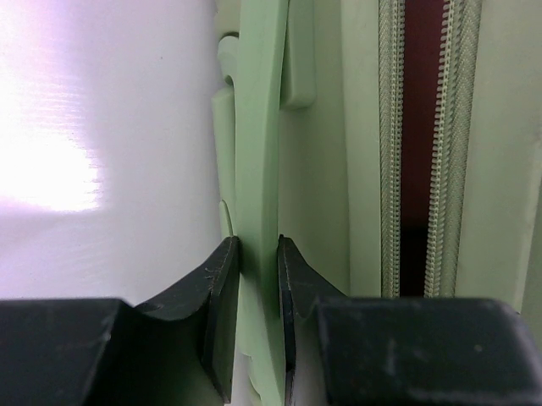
### Pixel (165, 24) or pixel (363, 32), farther from camera?
Pixel (165, 24).

### Can you see whether pixel (323, 224) or pixel (452, 255) is farther from the camera?
Pixel (323, 224).

### the depth at pixel (239, 90)? Answer in mm.
Approx. 131 mm.

